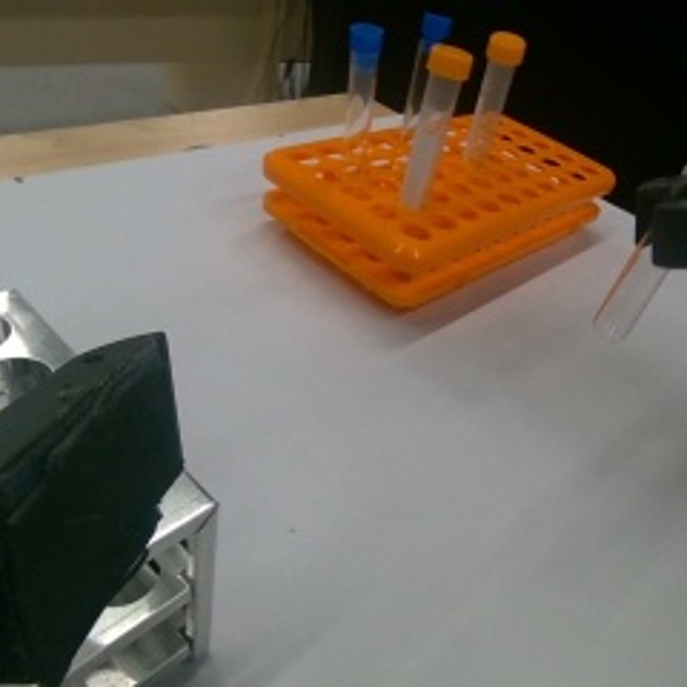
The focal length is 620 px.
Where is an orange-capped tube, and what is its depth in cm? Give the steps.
Location: (450, 64)
Endpoints: (413, 208), (453, 47)
Apparent size = sqrt((453 - 413)**2 + (208 - 47)**2) = 166 px
Real size ~ 8.3 cm
Distance from the camera = focal length * real size / apparent size = 620 * 8.3 / 166 = 31.0 cm
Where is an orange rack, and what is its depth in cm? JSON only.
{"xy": [513, 201], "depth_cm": 39.2}
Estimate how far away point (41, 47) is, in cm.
140.3
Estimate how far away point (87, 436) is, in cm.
6.7
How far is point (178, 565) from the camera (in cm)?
15.6
